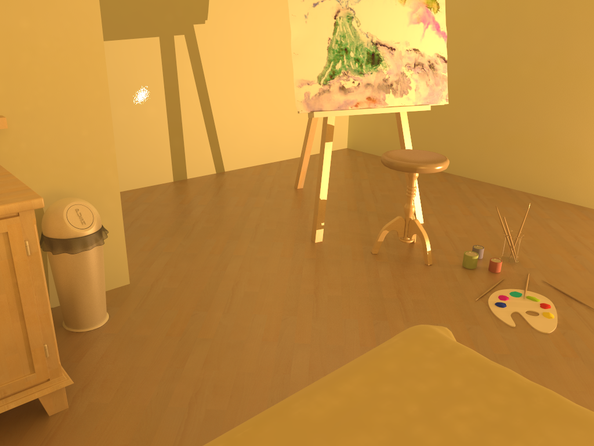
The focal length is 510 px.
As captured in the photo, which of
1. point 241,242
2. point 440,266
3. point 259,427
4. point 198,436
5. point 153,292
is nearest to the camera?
point 259,427

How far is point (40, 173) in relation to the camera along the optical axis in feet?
6.75

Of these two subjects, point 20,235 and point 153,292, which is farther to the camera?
point 153,292

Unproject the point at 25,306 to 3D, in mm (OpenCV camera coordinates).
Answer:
(-779, 239, 1477)

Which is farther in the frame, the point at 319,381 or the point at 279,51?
the point at 279,51

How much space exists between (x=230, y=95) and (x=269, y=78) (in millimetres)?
426

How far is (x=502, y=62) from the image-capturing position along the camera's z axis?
3907mm

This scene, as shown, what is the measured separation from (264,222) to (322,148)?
644mm

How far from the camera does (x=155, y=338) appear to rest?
2.05 meters

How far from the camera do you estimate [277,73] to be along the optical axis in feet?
14.6

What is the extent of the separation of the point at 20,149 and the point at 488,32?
134 inches

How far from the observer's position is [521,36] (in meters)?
3.75

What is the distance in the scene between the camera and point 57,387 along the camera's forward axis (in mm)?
1604

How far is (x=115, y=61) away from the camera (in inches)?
138

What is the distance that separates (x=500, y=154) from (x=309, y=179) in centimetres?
153

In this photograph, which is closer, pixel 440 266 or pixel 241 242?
pixel 440 266

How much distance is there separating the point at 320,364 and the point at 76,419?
840mm

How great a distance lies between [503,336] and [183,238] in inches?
70.3

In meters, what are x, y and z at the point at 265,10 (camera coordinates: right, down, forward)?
(-0.26, -1.73, 4.19)

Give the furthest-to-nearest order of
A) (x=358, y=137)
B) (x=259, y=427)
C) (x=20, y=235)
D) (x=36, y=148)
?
(x=358, y=137) → (x=36, y=148) → (x=20, y=235) → (x=259, y=427)

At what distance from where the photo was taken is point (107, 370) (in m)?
1.86

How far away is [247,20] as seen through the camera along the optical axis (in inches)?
162

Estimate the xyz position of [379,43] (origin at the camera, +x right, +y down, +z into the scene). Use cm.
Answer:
(46, -102, 291)
